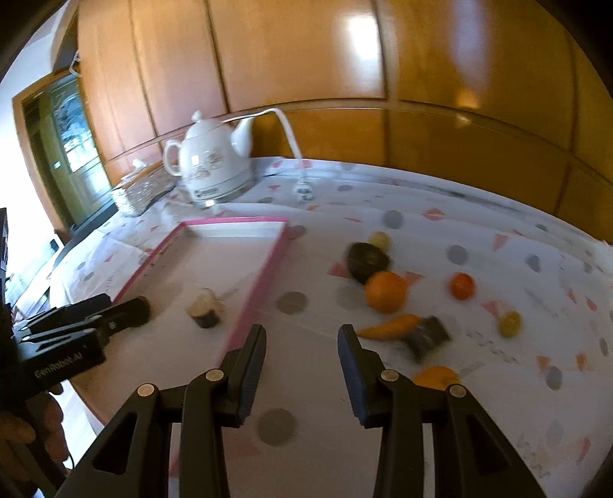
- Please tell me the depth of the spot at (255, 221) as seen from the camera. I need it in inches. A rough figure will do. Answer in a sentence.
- The spot at (255, 221) sits 12 in from the camera.
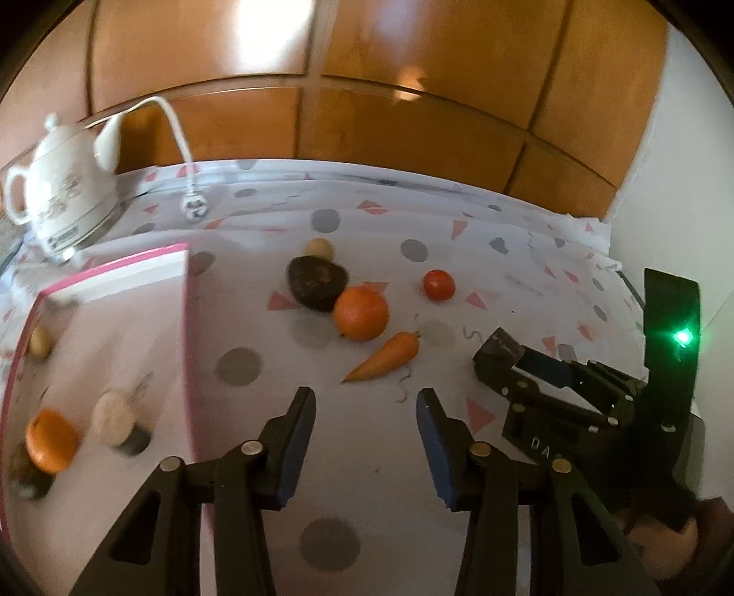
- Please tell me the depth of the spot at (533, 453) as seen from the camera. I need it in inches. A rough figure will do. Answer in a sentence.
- The spot at (533, 453) sits 4 in from the camera.
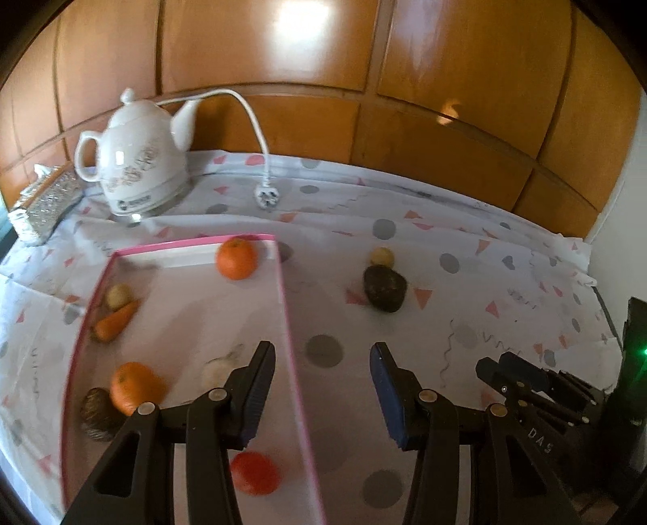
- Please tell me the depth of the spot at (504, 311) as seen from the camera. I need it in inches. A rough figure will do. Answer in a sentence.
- The spot at (504, 311) sits 10 in from the camera.
